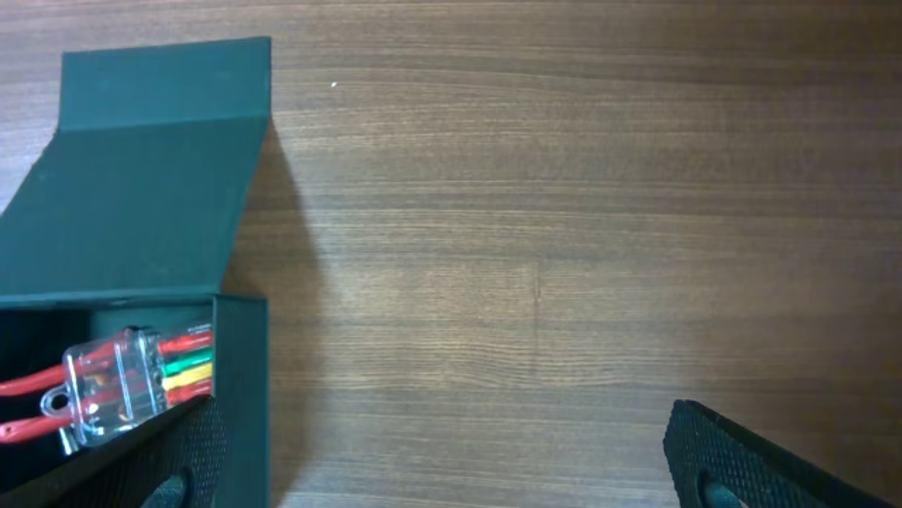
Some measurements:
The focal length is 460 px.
Query: how far do the fingers have to go forward to get to the lid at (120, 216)
Answer in a sentence.
Result: That'd be 26.1 cm.
Query: Check: the lid lies to the left of the end effector? Reply YES or NO.
Result: YES.
